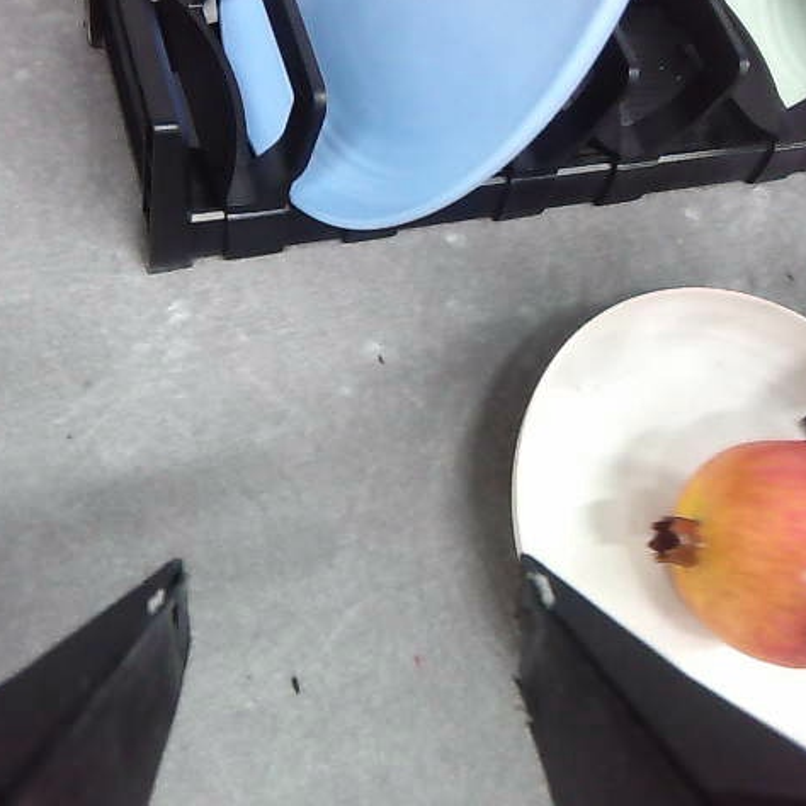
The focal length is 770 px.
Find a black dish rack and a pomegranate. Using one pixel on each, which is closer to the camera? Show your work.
Black dish rack: pixel (677, 107), depth ~ 34.9 cm
Pomegranate: pixel (764, 546), depth ~ 24.3 cm
Compare the depths: 24.3 < 34.9
Closer: pomegranate
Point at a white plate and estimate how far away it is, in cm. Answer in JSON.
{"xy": [684, 373], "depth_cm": 33.5}
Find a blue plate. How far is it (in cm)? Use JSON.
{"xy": [446, 82], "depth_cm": 26.8}
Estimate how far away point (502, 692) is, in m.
0.274
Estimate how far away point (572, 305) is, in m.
0.343
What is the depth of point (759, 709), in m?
0.291
